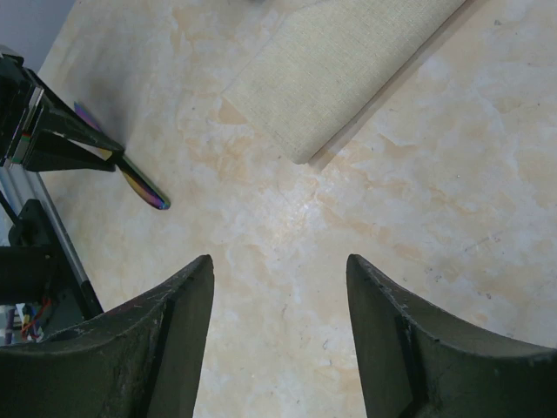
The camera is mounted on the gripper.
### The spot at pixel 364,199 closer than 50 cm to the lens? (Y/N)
Y

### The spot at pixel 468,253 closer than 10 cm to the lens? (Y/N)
N

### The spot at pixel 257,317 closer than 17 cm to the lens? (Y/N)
N

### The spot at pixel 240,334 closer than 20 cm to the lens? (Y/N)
N

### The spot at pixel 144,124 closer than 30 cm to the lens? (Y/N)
N

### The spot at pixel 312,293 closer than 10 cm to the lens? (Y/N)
N

